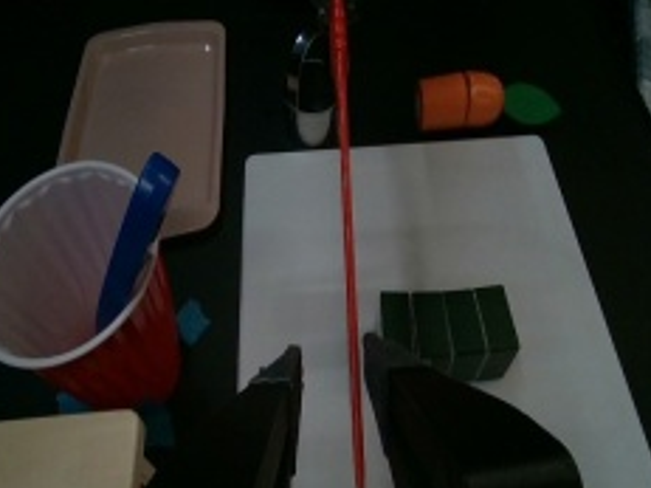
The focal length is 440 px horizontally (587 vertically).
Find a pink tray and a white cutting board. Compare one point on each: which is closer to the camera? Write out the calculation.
Pink tray: pixel (147, 94), depth ≈ 45.4 cm
White cutting board: pixel (415, 224), depth ≈ 38.4 cm
Depths: 38.4 < 45.4
Closer: white cutting board
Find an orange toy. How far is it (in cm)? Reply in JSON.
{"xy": [463, 100], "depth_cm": 40.6}
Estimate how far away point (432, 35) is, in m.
0.495
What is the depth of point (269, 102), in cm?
45.2
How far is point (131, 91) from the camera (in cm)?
45.6
